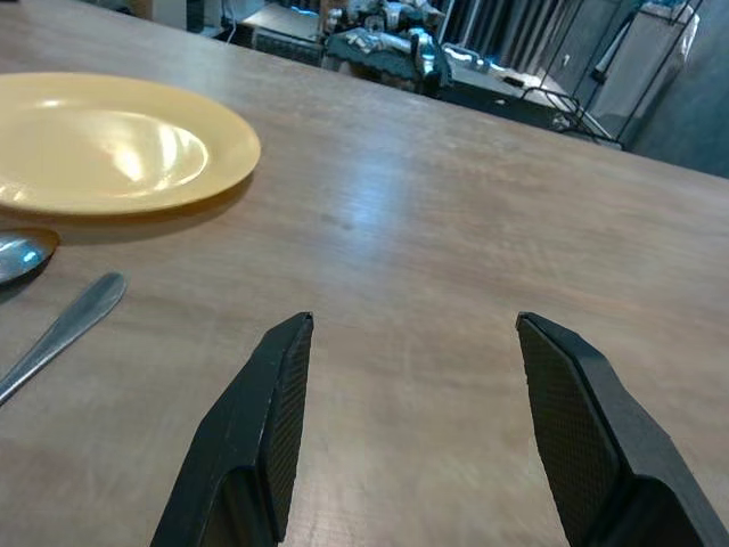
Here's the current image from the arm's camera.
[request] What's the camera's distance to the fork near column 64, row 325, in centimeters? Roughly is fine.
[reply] 19 cm
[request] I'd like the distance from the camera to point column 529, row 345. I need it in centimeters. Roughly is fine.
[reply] 10 cm
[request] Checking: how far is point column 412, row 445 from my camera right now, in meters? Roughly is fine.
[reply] 0.18 m
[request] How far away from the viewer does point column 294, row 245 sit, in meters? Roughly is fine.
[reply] 0.28 m
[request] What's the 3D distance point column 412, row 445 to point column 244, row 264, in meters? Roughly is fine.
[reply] 0.13 m
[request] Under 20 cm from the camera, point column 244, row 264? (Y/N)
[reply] N
